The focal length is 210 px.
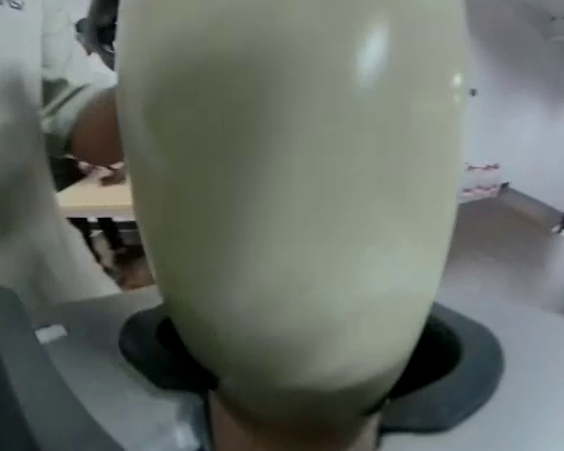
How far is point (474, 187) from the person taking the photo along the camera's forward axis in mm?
1946

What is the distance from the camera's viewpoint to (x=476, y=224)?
57.4cm

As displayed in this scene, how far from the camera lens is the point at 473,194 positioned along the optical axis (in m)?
1.974

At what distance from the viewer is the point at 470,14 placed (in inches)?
37.24

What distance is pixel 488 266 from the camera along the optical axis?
16.64 inches

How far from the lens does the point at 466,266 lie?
1.443 ft

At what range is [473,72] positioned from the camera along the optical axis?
1.311 metres

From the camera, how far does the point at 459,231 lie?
1.825ft

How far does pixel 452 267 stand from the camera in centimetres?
44.5
